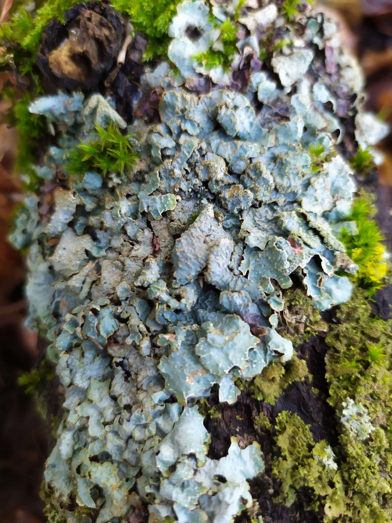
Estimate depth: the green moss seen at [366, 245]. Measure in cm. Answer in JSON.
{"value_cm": 8.6}
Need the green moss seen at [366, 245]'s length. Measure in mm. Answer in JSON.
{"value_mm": 19}
